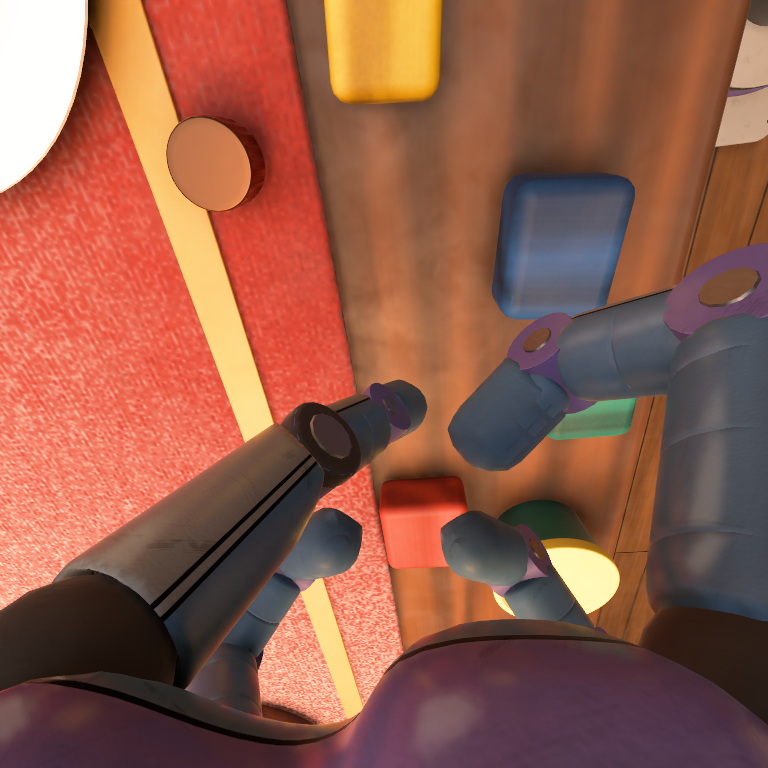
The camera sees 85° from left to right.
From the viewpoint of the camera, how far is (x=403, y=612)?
17.99 inches

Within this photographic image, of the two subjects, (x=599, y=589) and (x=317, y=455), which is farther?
(x=599, y=589)

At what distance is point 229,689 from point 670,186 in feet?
1.018

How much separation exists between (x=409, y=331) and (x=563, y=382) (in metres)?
0.189

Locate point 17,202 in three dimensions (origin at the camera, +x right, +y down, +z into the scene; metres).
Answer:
(-0.213, -0.105, 0.241)

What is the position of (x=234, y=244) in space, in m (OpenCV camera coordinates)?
(-0.090, -0.084, 0.249)

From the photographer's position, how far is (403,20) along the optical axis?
0.585ft

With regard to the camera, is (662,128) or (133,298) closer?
(662,128)

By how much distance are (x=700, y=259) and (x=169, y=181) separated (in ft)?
3.923

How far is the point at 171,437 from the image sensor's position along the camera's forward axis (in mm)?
328

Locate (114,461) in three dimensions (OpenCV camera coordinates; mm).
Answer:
(-223, 64, 343)

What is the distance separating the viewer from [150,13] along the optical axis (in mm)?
195

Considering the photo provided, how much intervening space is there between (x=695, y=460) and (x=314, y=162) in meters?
0.230

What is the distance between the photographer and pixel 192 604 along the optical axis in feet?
0.181

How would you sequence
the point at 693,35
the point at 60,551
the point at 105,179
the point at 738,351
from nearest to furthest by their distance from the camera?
the point at 738,351
the point at 693,35
the point at 105,179
the point at 60,551

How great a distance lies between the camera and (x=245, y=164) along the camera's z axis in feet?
0.665

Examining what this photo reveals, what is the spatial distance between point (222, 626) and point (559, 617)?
0.124 m

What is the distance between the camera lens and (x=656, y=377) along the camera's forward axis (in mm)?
83

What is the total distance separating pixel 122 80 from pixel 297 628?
0.498 meters

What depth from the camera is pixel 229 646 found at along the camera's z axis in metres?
0.140

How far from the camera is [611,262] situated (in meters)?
0.217

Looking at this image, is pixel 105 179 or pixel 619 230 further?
pixel 105 179

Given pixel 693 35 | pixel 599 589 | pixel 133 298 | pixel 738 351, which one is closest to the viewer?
pixel 738 351
